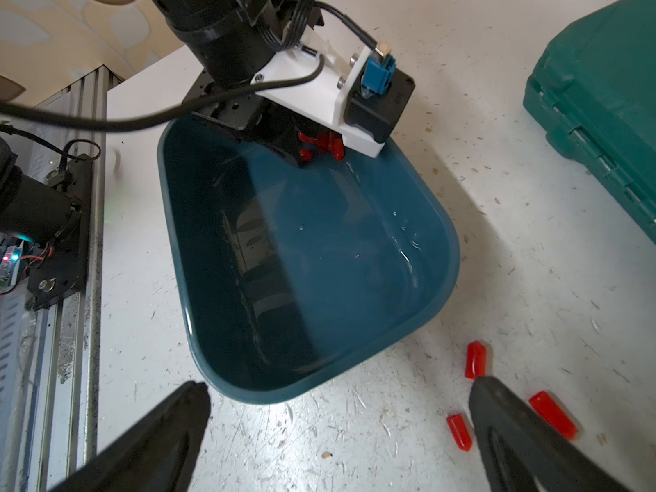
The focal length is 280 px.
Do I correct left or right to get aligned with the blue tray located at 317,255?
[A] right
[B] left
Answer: B
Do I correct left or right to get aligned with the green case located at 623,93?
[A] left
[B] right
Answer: B
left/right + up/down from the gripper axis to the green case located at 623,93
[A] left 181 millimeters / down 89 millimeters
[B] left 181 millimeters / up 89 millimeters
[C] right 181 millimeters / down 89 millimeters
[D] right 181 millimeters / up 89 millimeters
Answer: D
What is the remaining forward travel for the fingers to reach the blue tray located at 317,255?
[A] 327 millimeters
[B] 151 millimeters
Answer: B
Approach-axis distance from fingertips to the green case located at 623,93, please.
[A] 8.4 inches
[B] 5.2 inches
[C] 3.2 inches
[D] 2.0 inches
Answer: B
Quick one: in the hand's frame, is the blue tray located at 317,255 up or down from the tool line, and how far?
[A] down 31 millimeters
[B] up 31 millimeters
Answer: A
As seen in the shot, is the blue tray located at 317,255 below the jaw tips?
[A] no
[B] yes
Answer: A
